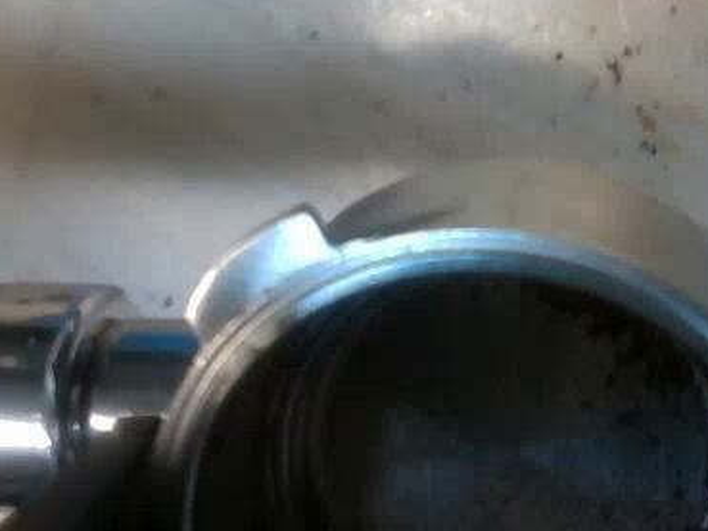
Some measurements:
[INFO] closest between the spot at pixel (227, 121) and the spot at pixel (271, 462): The spot at pixel (271, 462)
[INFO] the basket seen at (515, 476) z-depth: 13 cm
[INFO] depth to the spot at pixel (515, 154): 19 cm
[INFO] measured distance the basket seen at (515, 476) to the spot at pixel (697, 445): 2 cm
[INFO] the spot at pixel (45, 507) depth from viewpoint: 9 cm
